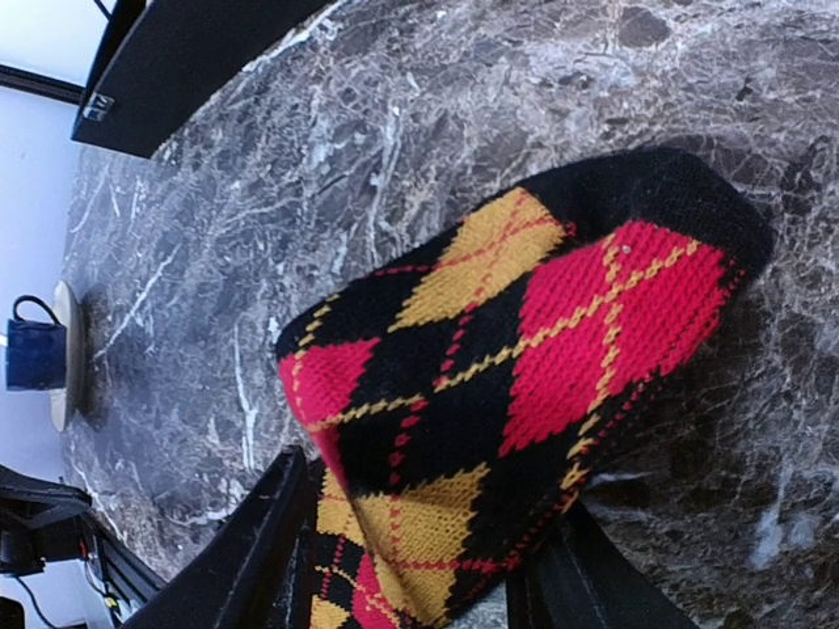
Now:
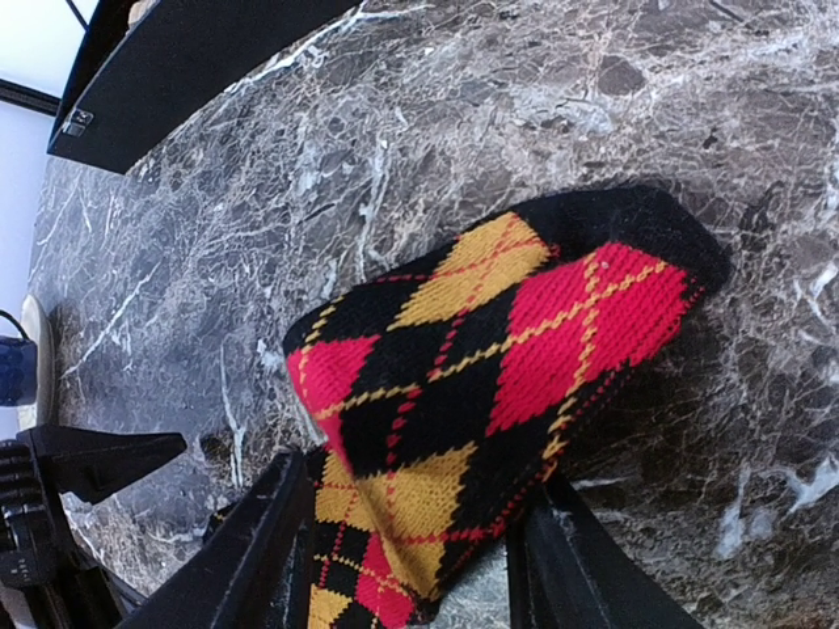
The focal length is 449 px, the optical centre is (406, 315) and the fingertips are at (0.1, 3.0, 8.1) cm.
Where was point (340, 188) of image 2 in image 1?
[352, 158]
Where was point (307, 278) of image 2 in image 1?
[318, 253]
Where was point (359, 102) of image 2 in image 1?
[372, 71]
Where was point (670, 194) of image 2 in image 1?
[699, 155]
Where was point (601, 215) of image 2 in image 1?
[620, 184]
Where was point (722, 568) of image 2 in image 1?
[755, 580]
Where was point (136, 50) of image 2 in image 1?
[152, 33]
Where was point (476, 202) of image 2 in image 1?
[490, 166]
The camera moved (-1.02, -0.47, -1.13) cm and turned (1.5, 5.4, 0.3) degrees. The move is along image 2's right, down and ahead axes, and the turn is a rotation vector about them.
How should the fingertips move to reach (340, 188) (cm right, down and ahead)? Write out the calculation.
Match in image 1: (352, 158)
Lens distortion: small
With the camera's turn undone = (352, 158) rotated by (-1.5, -5.4, -0.3) degrees = (308, 169)
Disparity in x = 308 − 340 = -32 px
Pixels from centre = 308 − 406 = -98 px
Depth = (focal length × move right − pixels from centre × move ahead) ÷ disparity = (449 × (-1.02) − (-98) × (-1.13)) ÷ (-32) = (-457.98 − 110.74) ÷ (-32) = -568.72 ÷ (-32) = 17.8 cm
Right of the camera ≈ -2.7 cm
Down from the camera ≈ -5.2 cm
Offset = (right, down, depth) − fingertips = (-2.7, -5.2, 17.8) − (0.1, 3.0, 8.1) = (-2.8, -8.2, 9.7) cm
If I closed now, would that point be between the fingertips? no
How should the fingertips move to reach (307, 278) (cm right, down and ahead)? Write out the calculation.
Match in image 1: (318, 253)
Lens distortion: small
With the camera's turn undone = (318, 253) rotated by (-1.5, -5.4, -0.3) degrees = (273, 264)
Disparity in x = 273 − 307 = -34 px
Pixels from centre = 273 − 406 = -133 px
Depth = (focal length × move right − pixels from centre × move ahead) ÷ disparity = (449 × (-1.02) − (-133) × (-1.13)) ÷ (-34) = (-457.98 − 150.29) ÷ (-34) = -608.27 ÷ (-34) = 17.9 cm
Right of the camera = (x − centre x) × depth ÷ focal length = (307 − 406) × 17.9 ÷ 449 = -3.9 cm
Down from the camera = (y − centre y) × depth ÷ focal length = (278 − 315) × 17.9 ÷ 449 = -1.5 cm
Offset = (right, down, depth) − fingertips = (-3.9, -1.5, 17.9) − (0.1, 3.0, 8.1) = (-4.0, -4.5, 9.8) cm
If I closed now, would that point be between the fingertips? no
